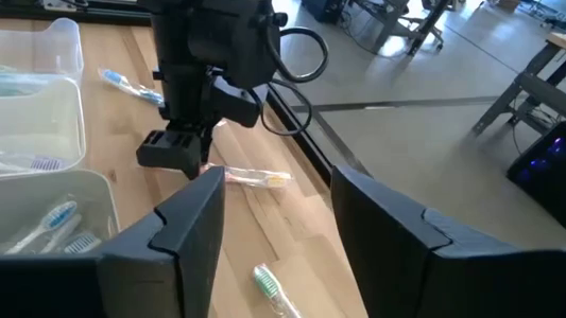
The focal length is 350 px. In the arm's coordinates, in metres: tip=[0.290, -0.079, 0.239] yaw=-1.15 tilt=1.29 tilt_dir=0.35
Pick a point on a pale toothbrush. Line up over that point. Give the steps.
Pale toothbrush: at (79, 243)
Spot straight below the gripper: below the picture
Gap right in the picture ≈ -0.112 m
Gap up in the picture ≈ 0.099 m
Picture right, in the arm's axes = (cos(yaw), sin(yaw)) = (cos(-1.15), sin(-1.15)) = (0.408, -0.913)
Picture up, in the arm's axes = (-sin(yaw), cos(yaw)) = (0.913, 0.408)
Move = gap right × picture right + gap up × picture up = -0.112 × (0.408, -0.913) + 0.099 × (0.913, 0.408) = (0.045, 0.143) m
Target = tip + move = (0.290, -0.079) + (0.045, 0.143) = (0.335, 0.064) m
Length of the move = √(0.045² + 0.143²) = 0.150 m
Lined up before the move (within 0.02 m)? 0.150 ≥ 0.02, so no
